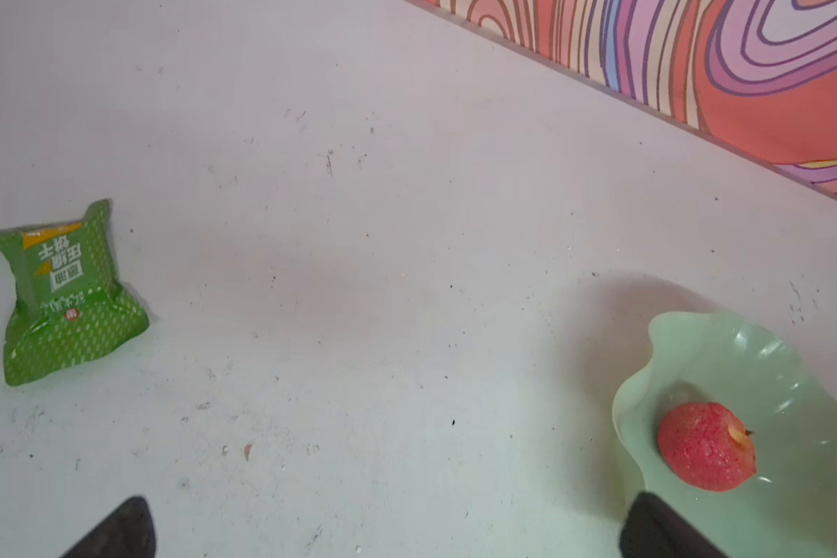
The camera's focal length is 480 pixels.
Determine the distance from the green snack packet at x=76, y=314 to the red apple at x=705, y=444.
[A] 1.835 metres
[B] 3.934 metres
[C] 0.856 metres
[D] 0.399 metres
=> D
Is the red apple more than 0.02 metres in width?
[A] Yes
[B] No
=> A
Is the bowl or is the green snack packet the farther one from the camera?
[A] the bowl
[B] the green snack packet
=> A
